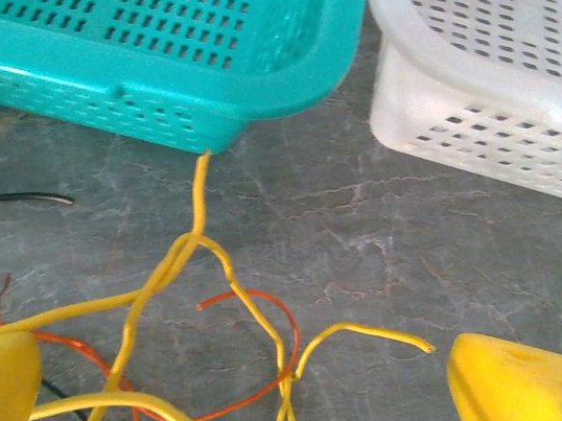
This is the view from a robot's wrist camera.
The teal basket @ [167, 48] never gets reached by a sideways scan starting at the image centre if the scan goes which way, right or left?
right
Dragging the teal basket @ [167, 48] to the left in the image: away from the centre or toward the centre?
away from the centre
